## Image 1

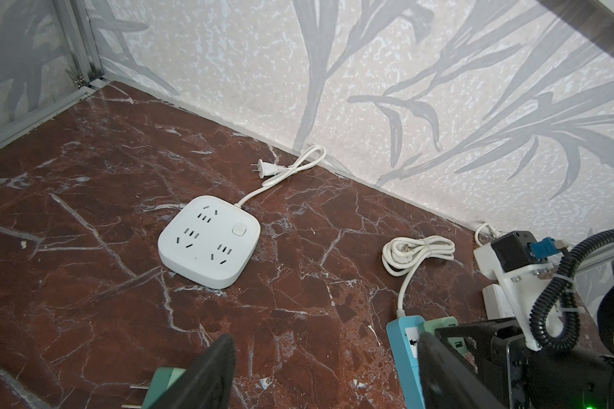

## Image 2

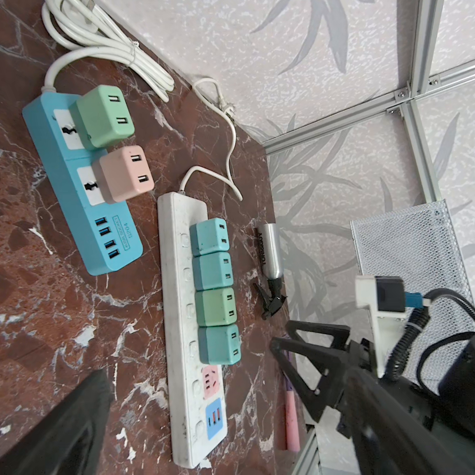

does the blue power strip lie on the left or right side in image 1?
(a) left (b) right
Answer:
(b) right
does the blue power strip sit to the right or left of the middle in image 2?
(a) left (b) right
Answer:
(a) left
